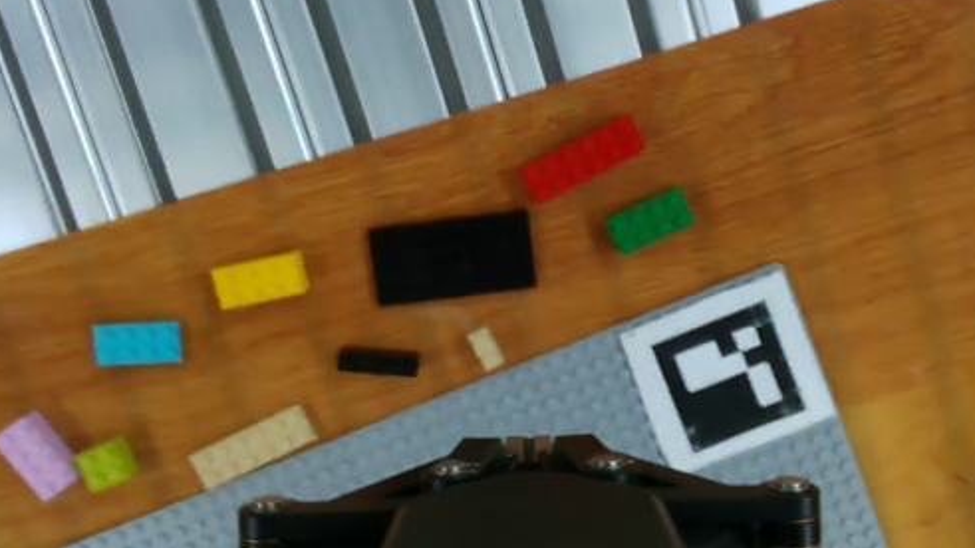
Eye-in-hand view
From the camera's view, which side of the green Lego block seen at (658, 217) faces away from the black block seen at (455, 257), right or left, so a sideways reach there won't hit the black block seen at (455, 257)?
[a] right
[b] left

a

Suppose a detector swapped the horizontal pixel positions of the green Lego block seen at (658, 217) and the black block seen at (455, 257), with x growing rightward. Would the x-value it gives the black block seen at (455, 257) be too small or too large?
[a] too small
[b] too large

b

